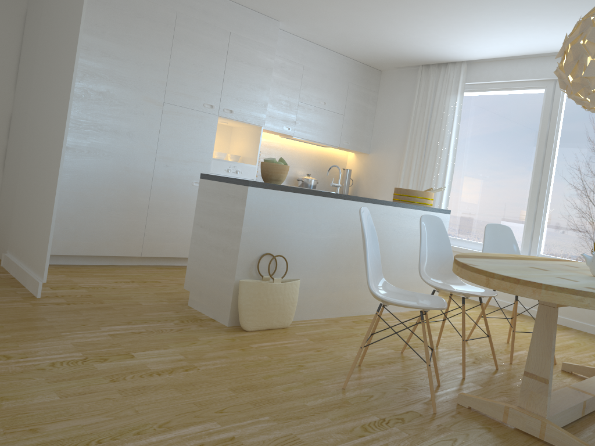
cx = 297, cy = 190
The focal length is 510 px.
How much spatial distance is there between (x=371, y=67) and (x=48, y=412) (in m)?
5.91

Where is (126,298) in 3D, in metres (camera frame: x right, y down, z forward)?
(-1.21, 0.76, 3.63)

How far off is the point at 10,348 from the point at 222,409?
110 centimetres

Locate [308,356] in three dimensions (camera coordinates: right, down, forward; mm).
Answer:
(65, 952, 2941)

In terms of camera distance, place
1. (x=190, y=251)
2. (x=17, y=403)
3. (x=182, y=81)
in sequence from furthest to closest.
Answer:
(x=182, y=81)
(x=190, y=251)
(x=17, y=403)

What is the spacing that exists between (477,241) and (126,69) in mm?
4139

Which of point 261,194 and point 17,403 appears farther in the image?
point 261,194

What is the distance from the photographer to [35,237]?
3544mm

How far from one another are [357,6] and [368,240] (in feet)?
9.26

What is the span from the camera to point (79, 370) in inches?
90.0

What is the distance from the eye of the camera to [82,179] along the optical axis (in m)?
4.36

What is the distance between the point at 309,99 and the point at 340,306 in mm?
3020

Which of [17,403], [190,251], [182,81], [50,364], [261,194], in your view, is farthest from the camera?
[182,81]

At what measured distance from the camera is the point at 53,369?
7.41ft

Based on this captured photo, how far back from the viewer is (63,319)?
2.97 m

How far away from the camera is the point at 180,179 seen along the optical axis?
4.97 m

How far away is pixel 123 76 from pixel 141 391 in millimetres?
3091

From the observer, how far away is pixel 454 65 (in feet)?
20.2

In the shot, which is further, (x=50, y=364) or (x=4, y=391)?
(x=50, y=364)

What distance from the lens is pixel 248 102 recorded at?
5.40m

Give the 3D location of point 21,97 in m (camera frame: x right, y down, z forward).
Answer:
(-2.30, -0.78, 4.30)

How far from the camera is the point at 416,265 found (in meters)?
4.61

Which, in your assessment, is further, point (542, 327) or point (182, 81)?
point (182, 81)
